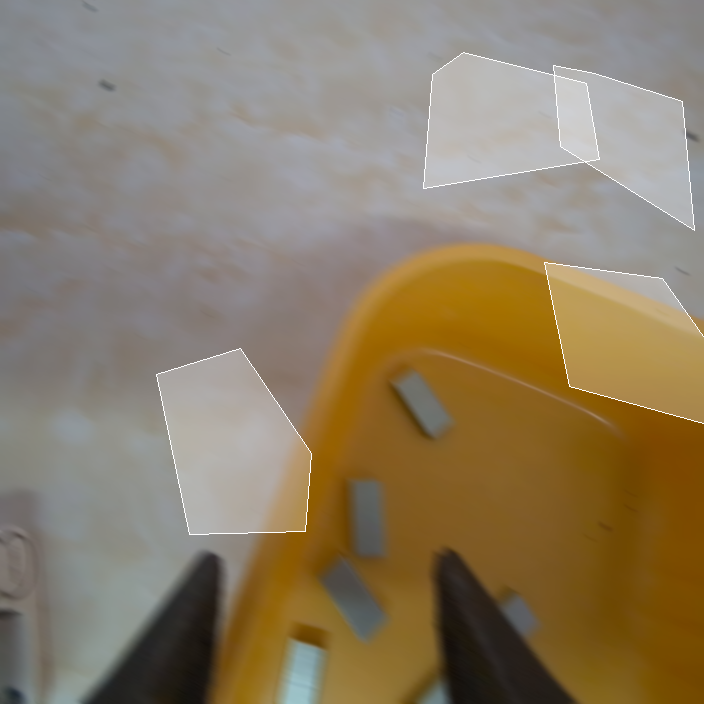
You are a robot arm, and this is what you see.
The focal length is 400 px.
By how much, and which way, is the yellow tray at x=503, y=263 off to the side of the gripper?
6.0cm to the right
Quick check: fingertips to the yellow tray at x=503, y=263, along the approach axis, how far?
6.7cm
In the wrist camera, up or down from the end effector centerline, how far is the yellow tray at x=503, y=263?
5.0cm up
